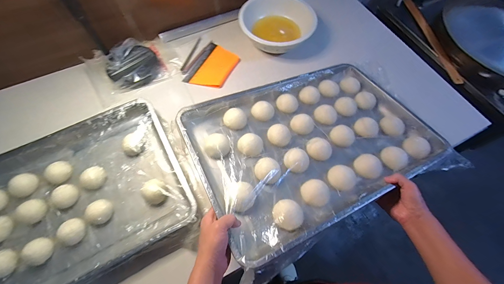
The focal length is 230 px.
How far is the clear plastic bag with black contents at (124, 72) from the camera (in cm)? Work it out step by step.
Opposite edges: (90, 82), (176, 52)
True span across the line of sight: about 29.8 cm
Apparent span = sqrt((176 - 90)^2 + (82 - 52)^2) = 91 px
Distance from the camera = focal length * true span / apparent span = 230 * 29.8 / 91 = 75.3 cm
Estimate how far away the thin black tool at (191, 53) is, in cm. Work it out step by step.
Opposite edges: (201, 37), (181, 71)
True span across the line of sight: about 13.7 cm
Apparent span = sqrt((201 - 181)^2 + (71 - 37)^2) = 39 px
Distance from the camera = focal length * true span / apparent span = 230 * 13.7 / 39 = 80.8 cm
